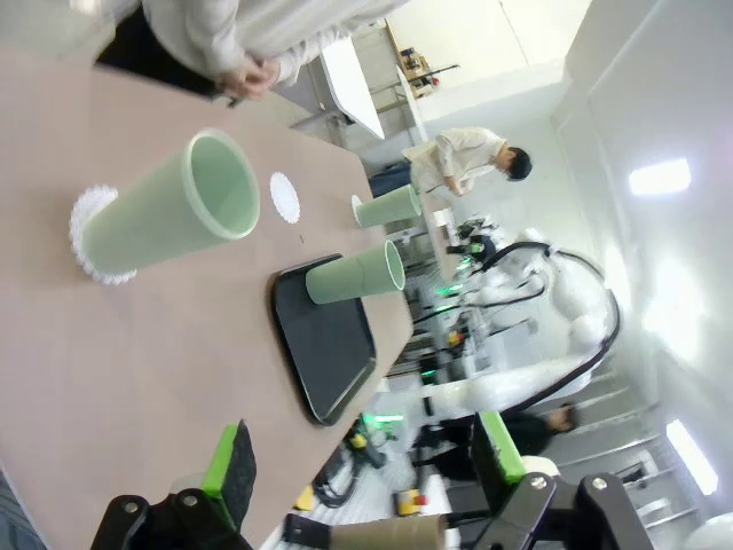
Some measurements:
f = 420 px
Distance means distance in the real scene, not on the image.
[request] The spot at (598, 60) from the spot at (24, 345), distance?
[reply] Approx. 162.6 inches.
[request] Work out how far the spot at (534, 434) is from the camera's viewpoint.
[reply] Approx. 107.8 inches.
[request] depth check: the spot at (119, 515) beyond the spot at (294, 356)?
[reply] Nope.
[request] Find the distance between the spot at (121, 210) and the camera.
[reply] Approx. 11.7 inches.
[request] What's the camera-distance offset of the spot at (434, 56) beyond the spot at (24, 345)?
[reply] Approx. 164.3 inches.
